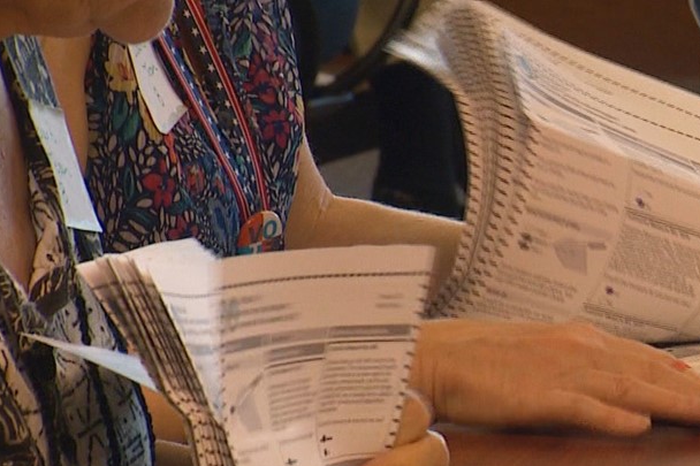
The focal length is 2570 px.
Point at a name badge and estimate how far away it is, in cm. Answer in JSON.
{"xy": [65, 167], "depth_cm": 157.0}
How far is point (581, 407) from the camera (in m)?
1.653
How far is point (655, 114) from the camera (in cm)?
184.6
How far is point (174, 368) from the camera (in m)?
1.307
